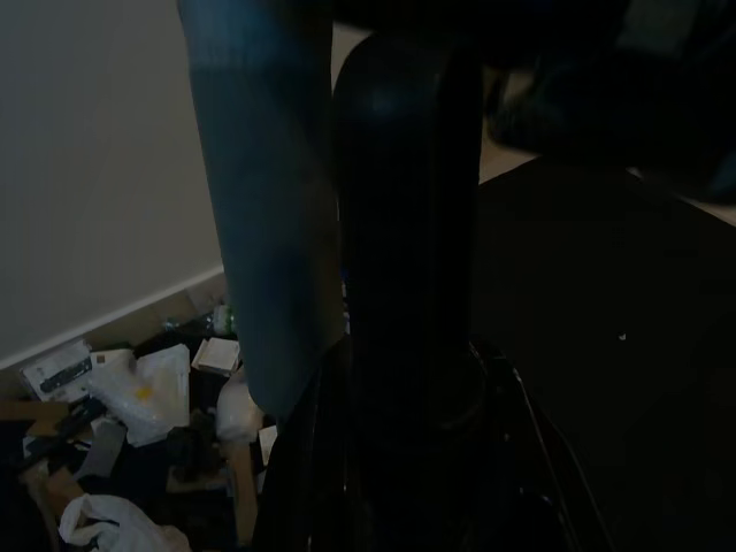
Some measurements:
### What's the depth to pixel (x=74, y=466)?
0.713 metres

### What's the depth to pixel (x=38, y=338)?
0.762 metres

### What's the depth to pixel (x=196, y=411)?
0.758 metres

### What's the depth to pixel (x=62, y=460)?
0.720 metres

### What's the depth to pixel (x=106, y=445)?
0.715 metres

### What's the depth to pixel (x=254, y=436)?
0.708 metres

